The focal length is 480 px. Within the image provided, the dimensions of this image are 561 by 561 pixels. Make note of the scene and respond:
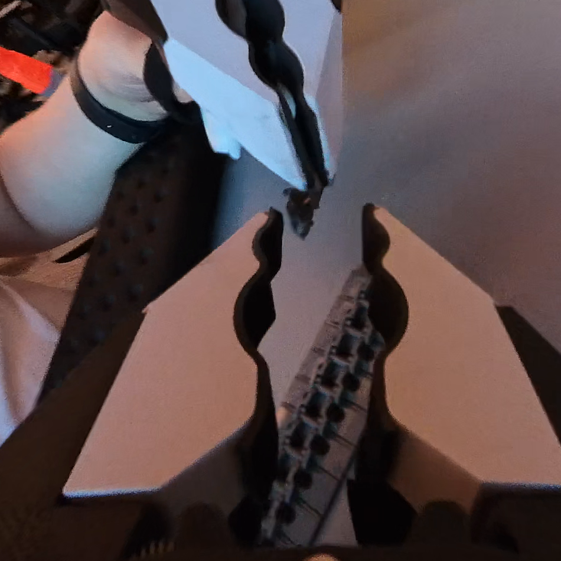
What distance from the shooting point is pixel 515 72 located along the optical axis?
0.195m

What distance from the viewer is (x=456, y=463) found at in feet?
0.213

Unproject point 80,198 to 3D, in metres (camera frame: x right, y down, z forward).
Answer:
(-0.147, -0.063, 0.372)

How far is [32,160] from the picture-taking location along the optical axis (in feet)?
1.195

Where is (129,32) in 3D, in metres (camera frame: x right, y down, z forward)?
(-0.068, -0.116, 0.223)

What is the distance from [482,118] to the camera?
0.196 metres

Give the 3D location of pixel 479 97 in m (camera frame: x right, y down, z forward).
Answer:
(0.091, -0.083, 0.202)

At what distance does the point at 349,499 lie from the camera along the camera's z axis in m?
0.160

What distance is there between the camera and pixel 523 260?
6.20 inches

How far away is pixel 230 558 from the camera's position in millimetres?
55

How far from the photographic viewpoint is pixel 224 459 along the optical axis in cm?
7.1

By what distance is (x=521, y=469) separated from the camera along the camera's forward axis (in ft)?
0.209
